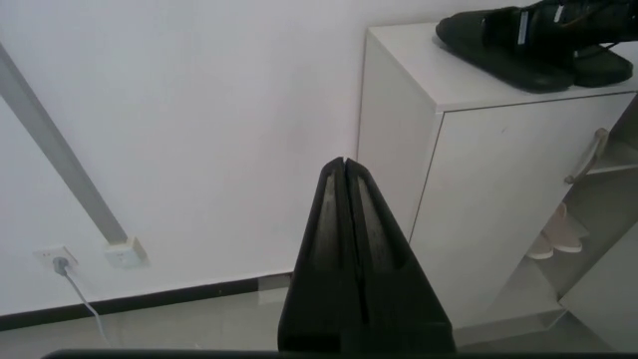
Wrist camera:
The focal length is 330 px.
Checking: how far is pixel (487, 58) from my camera right now?
1) 25cm
2) 39cm
3) 16cm
4) 63cm
2
Which is the more distant of pixel (598, 103) and pixel (159, 329)?
1) pixel (598, 103)
2) pixel (159, 329)
2
Quick one: pixel (456, 139) nearer the lens than pixel (400, 110)?
1) No
2) Yes
2
Depth to pixel (518, 48), please.
1) 28cm
2) 39cm
2
Pixel (221, 222) — depth?
1) 82cm
2) 47cm
3) 142cm
1
